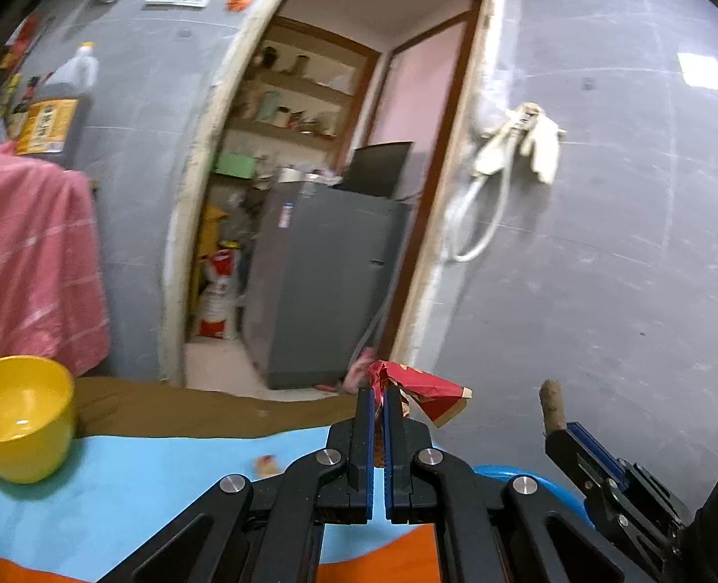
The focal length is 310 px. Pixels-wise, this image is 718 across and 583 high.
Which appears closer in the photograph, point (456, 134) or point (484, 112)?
point (484, 112)

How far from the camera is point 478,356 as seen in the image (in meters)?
0.869

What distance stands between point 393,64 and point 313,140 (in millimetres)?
766

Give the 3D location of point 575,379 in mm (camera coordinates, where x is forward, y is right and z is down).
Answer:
(583, 517, 200)

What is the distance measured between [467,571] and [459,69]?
48.75 inches

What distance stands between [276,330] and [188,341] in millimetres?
634

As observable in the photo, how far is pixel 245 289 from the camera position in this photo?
62.67 inches

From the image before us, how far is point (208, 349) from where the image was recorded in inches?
55.24

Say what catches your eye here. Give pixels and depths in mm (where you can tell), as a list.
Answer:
- yellow ceramic mug [22,425]
- small scrap [266,464]: 218 mm

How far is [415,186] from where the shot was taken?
4.112 feet

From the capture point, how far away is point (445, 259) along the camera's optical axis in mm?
933

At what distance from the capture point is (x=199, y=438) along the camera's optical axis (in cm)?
23.8

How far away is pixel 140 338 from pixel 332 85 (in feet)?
6.368

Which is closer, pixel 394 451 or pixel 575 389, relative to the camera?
pixel 394 451

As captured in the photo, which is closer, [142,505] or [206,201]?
[142,505]

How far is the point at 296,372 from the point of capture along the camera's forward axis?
4.088 ft

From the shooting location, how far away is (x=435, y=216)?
91.6 cm

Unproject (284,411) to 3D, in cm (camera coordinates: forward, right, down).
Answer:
(31.5, -8.4, 13.0)
